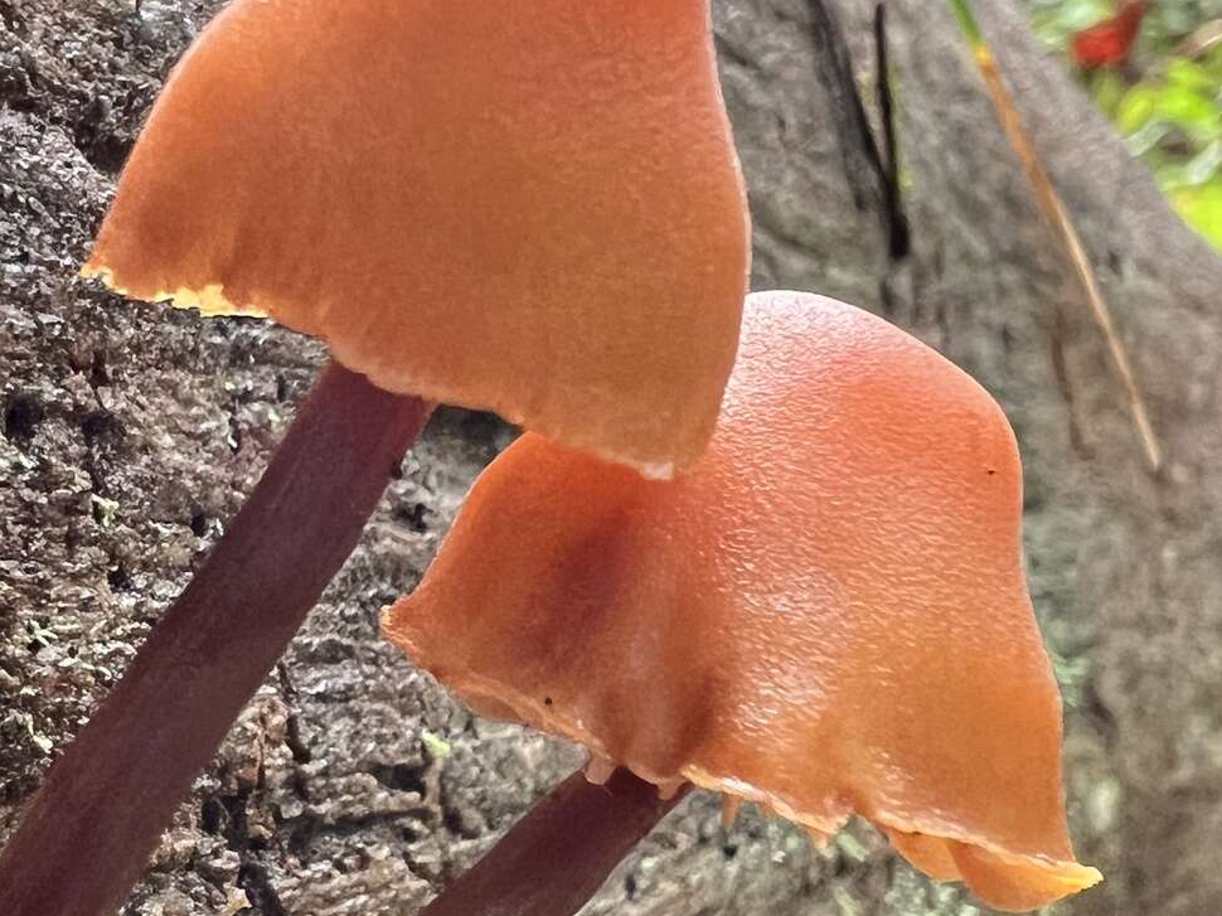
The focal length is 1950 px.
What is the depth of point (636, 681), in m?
0.078
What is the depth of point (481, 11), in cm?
6.4
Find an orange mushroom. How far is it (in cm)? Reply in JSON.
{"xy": [433, 270], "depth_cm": 6.4}
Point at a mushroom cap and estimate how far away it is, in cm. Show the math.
Position in the image: (781, 607)
Opposite edges: (466, 509), (1055, 691)
Span in the image = sqrt((1055 - 466)**2 + (691 - 509)**2) = 616 px
True span ~ 2.5 cm
Depth = focal length * true span / span in the image = 1950 * 2.5 / 616 = 7.9 cm
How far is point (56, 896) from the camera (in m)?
0.075
